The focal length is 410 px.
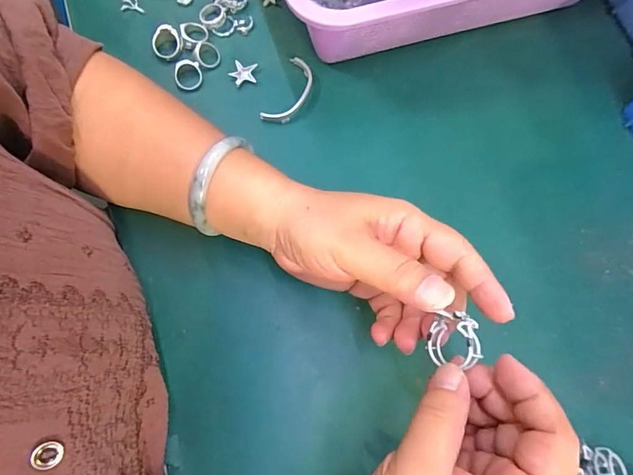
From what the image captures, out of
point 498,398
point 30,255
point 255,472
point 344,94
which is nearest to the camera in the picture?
point 30,255

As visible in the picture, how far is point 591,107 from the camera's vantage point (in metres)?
0.371

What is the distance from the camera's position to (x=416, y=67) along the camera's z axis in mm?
365

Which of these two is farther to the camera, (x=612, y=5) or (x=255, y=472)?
(x=612, y=5)

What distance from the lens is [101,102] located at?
0.805ft

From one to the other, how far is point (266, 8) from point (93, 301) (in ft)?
0.999

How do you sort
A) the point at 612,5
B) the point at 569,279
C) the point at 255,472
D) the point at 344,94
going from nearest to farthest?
the point at 255,472 < the point at 569,279 < the point at 344,94 < the point at 612,5

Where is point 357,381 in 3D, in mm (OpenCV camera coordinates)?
(27, 99, 287)

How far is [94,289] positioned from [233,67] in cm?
23.2

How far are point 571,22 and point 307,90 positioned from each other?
0.251m

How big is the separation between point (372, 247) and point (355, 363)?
4.51 inches

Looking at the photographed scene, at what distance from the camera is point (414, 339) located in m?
0.236

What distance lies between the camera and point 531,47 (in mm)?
380

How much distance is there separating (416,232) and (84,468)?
19.8cm

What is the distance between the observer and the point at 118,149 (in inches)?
9.89

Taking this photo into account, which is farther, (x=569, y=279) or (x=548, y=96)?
(x=548, y=96)

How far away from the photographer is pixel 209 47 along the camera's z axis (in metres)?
0.349

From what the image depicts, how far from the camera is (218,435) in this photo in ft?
0.886

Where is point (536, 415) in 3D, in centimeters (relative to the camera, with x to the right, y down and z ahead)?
(9.2, 7.5, 18.3)

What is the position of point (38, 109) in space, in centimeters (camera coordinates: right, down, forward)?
(-15.6, -7.1, 21.5)

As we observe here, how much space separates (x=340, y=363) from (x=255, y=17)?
30.7cm

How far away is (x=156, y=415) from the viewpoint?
0.247m

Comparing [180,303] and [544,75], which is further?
[544,75]
